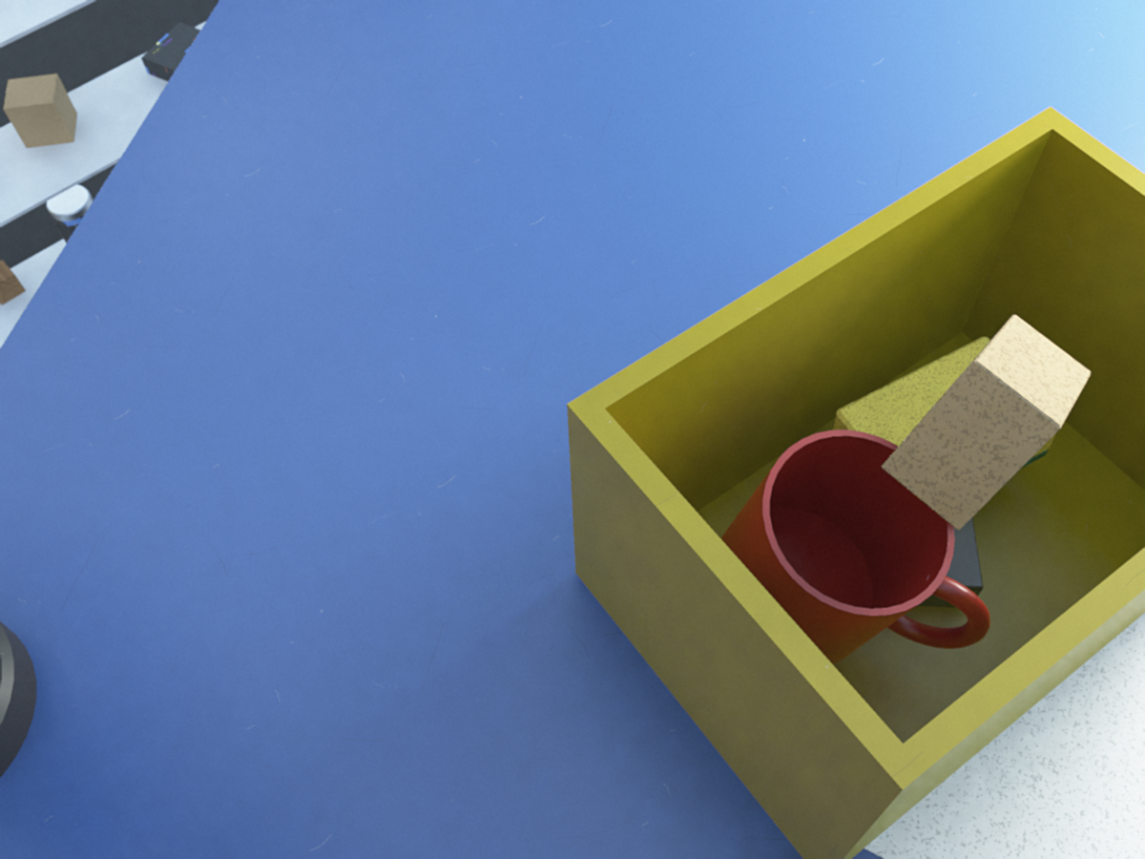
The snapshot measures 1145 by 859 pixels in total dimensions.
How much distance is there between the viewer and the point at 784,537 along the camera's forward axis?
0.58 m

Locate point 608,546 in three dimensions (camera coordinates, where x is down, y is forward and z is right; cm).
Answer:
(5.6, 54.2, 1.7)

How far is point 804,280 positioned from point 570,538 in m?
0.21

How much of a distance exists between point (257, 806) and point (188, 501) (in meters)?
0.18

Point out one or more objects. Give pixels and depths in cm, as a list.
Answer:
- box (988,422): 46.2 cm

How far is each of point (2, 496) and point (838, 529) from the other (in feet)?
1.57

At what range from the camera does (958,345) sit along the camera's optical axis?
69.6 cm

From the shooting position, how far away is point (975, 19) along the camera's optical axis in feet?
2.83

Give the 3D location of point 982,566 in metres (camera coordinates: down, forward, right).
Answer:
(0.075, 0.617, 0.224)

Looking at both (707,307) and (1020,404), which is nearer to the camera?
(1020,404)

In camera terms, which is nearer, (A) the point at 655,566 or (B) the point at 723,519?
(A) the point at 655,566

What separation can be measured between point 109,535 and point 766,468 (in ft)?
1.24

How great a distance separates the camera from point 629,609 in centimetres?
57.0

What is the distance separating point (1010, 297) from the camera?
64.8 centimetres

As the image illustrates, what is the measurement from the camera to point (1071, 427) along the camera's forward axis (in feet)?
2.17

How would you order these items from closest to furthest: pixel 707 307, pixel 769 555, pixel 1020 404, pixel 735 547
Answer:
pixel 1020 404
pixel 769 555
pixel 735 547
pixel 707 307

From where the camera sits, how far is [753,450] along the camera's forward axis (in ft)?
2.05

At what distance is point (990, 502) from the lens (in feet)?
2.09
